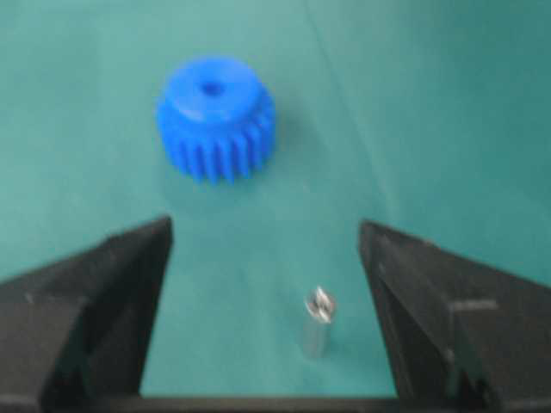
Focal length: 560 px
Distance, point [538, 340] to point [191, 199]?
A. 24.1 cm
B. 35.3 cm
A.
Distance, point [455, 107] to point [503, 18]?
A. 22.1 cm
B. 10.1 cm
B.
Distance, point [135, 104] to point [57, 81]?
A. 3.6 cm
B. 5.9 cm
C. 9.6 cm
B.
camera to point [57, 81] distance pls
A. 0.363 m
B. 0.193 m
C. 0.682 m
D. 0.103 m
A.
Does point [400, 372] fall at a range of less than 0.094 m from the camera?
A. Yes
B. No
B.
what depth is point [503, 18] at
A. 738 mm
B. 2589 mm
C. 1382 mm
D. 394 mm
D.
